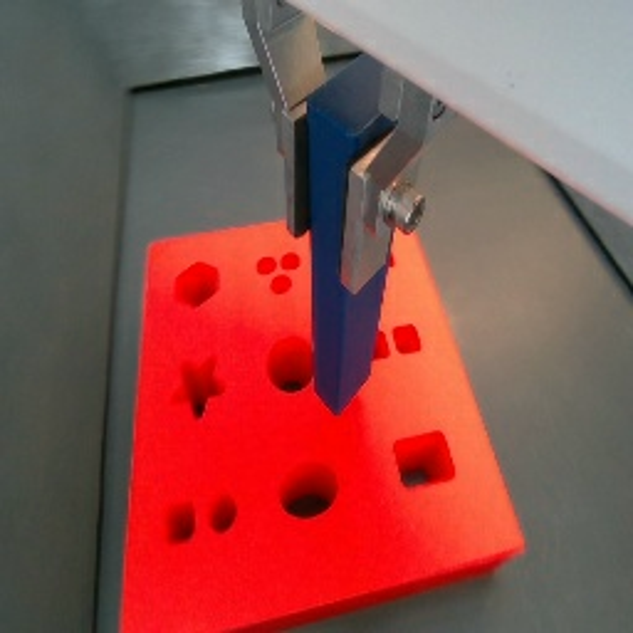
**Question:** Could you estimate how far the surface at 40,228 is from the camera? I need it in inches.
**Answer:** Estimated at 12.9 in.

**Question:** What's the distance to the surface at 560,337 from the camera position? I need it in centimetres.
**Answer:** Close to 35.1 cm.

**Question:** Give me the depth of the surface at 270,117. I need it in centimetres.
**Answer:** I'd estimate 50.8 cm.

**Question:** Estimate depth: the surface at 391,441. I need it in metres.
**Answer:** I'd estimate 0.252 m.

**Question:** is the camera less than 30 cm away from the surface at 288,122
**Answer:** yes

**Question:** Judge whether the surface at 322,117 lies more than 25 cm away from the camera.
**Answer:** no

